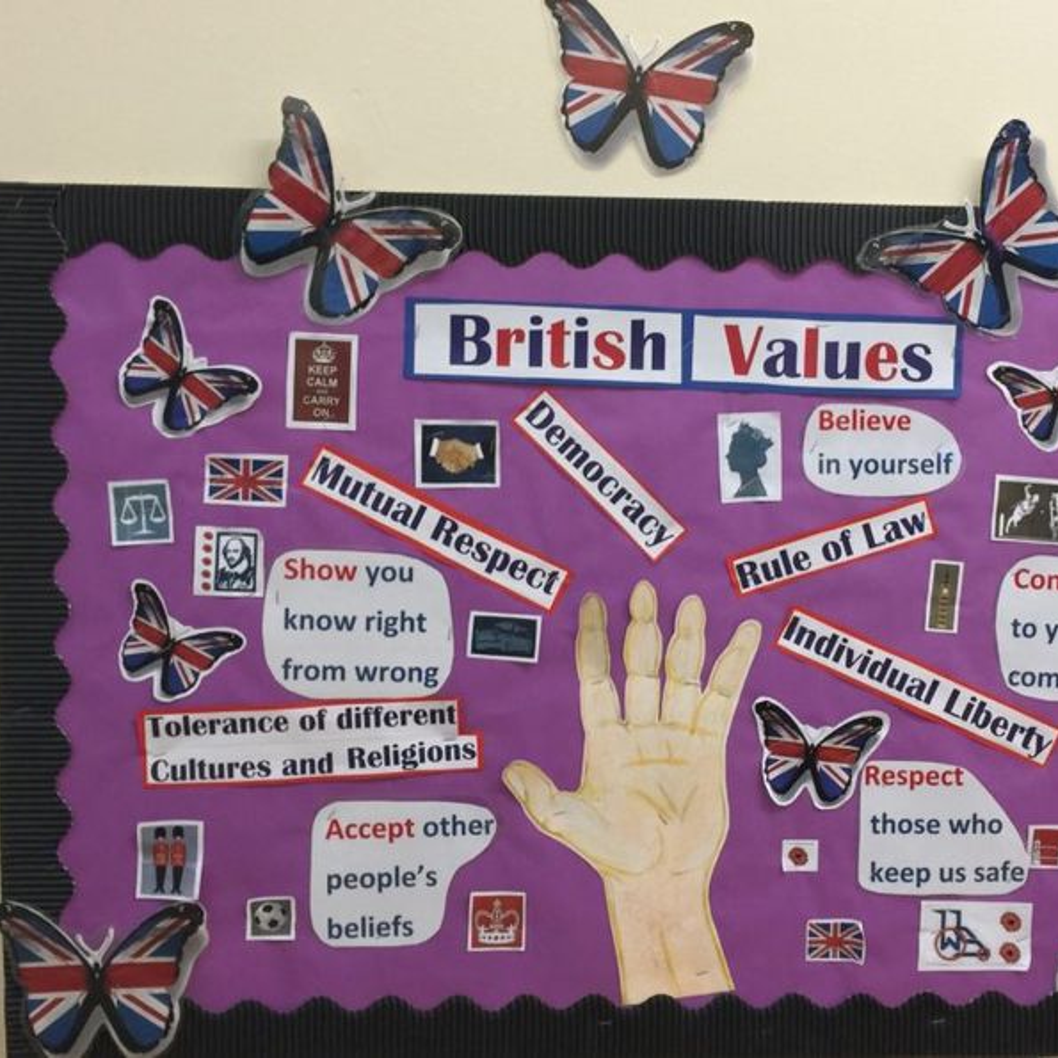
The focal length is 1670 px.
Check whether the distance from the camera to the paper cutout hand near (649, 792) is below 3 m. True or false?
true
If I drew a straight line from the small rectangular picture card near (1041, 511) to the paper cutout hand near (649, 792), how long would it be? Tell me briefly.
approx 0.49 m
Find the depth of the white speech bubble cutout near (356, 625). Tell me briefly.
Roughly 1.66 m from the viewpoint.
Is distance camera to the small rectangular picture card near (1041, 511) smaller than 0.7 m? True or false?
false
Give me the range from the camera to the union jack butterfly cutout near (335, 228). Tell me briefly.
It's 1.64 m away.
Depth of point (641, 440) from the viewer? Tell me briefly.
Estimated at 1.67 m.
